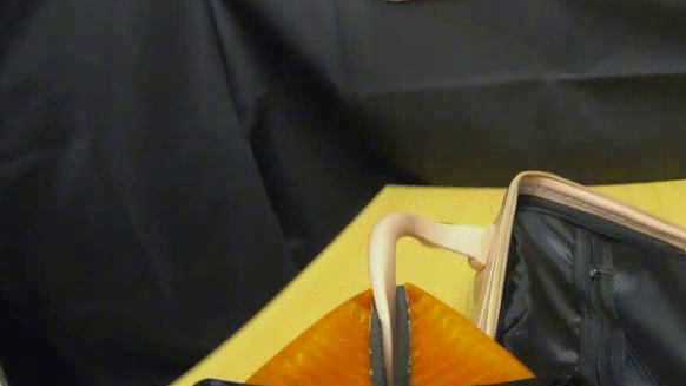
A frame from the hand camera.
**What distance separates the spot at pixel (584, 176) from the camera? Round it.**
45cm.

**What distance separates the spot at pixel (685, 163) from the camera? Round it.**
37cm.

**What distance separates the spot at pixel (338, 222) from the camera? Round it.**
66cm.

